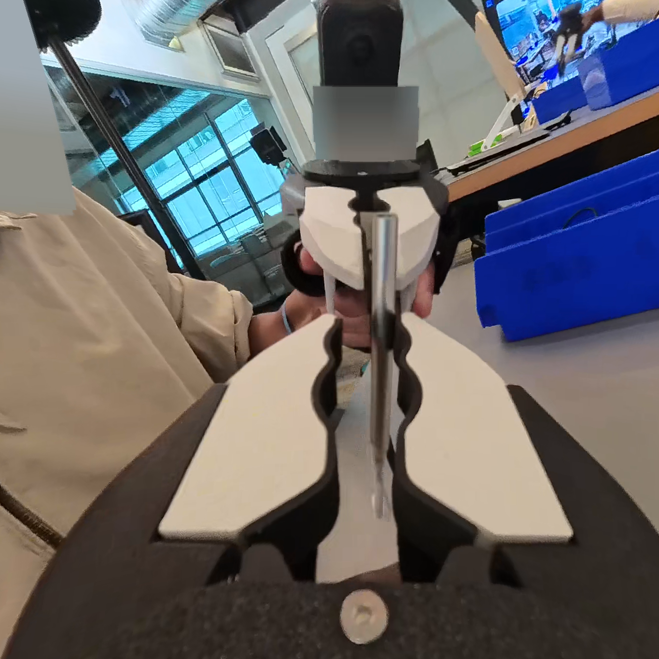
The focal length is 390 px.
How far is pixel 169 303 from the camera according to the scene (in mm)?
453

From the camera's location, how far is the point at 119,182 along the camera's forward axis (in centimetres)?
431.7

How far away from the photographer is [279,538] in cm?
6.6

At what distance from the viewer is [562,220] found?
487 mm

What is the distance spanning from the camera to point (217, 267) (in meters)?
4.97

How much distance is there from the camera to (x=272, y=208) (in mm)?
5157

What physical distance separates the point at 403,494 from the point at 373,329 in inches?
2.75

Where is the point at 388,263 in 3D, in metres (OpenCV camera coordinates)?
(0.019, -0.020, 0.122)

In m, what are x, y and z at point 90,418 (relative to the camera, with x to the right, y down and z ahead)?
(-0.168, 0.064, 0.292)

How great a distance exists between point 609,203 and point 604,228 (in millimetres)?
207

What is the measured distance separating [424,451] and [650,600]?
39 mm

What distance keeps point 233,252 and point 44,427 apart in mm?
4931

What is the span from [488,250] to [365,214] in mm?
381

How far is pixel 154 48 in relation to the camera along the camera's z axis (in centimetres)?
355.5

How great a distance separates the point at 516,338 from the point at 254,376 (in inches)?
14.36

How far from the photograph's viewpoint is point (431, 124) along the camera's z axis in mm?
4633

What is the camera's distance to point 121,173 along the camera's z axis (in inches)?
171.01

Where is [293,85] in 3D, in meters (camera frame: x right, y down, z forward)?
(-0.393, -2.889, 4.843)
